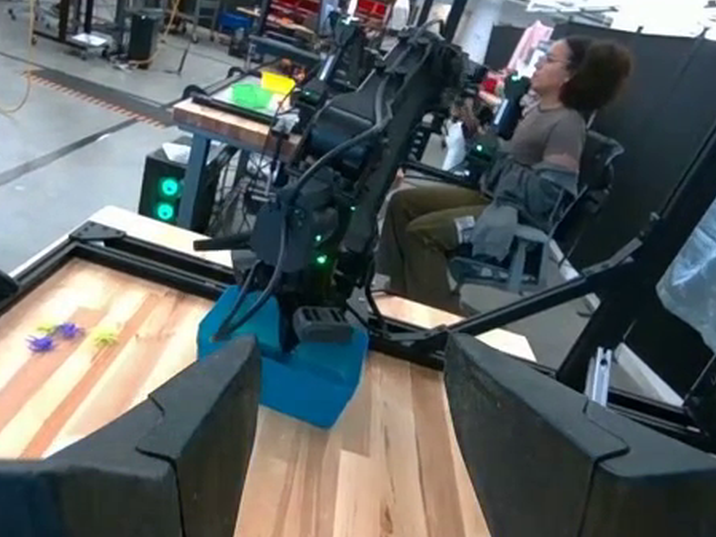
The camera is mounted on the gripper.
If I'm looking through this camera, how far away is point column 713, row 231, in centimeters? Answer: Depth: 251 cm.
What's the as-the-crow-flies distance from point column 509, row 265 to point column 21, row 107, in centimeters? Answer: I'd say 351 cm.
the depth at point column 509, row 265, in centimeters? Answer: Roughly 192 cm.
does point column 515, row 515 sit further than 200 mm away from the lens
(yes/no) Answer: no
